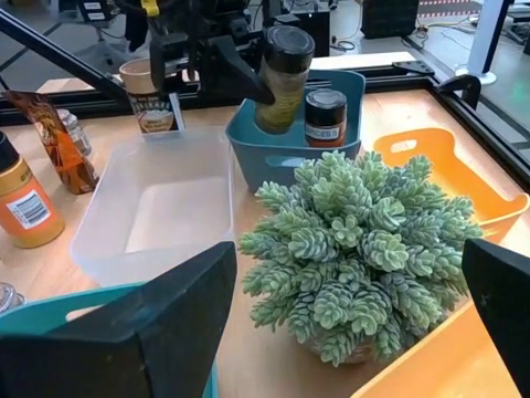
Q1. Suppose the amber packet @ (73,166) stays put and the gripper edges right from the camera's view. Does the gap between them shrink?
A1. no

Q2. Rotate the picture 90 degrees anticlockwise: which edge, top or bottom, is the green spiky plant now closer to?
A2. top

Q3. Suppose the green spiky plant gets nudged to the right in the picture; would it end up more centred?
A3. no

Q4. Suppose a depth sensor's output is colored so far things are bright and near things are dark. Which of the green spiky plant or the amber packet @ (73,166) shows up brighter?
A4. the amber packet

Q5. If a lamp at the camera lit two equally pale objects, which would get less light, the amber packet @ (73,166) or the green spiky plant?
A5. the amber packet

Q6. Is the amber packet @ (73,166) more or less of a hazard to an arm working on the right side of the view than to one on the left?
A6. less

